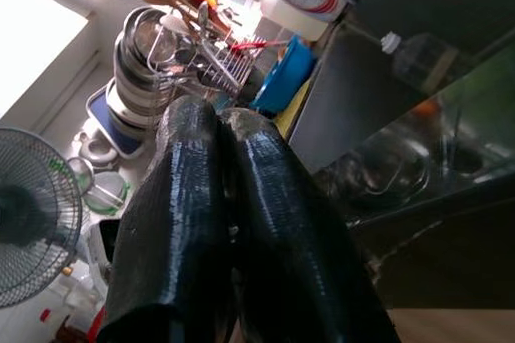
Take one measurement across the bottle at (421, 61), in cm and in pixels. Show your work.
True span ≈ 7.6 cm
Edge pixels: (409, 84), (435, 37)
Span in pixels = √((435 - 409)² + (84 - 37)²) = 54 px
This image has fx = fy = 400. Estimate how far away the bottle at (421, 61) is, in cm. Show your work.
Distance = focal length × true span / span in pixels = 400 × 7.6 / 54 = 56.3 cm
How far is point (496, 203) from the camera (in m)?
0.131
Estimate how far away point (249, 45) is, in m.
0.911
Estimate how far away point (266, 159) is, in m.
0.068
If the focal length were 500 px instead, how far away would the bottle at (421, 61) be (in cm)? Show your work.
Distance = focal length × true span / span in pixels = 500 × 7.6 / 54 = 70.4 cm
